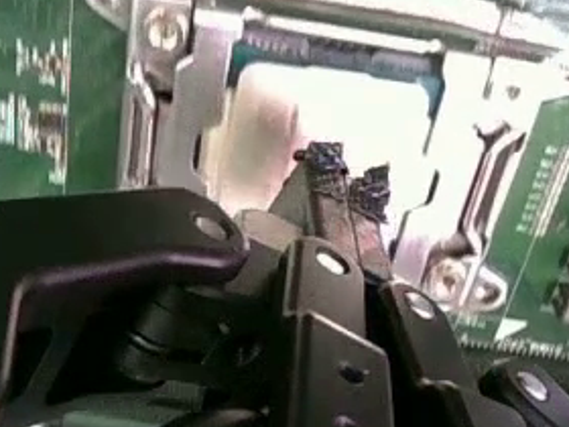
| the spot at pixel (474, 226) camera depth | 17.9 cm |
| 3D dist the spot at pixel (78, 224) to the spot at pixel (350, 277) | 4.2 cm |
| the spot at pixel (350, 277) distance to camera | 12.1 cm |
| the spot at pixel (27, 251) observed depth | 8.9 cm |
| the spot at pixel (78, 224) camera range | 9.9 cm |
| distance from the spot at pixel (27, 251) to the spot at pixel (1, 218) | 0.7 cm |
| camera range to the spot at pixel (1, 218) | 9.3 cm |
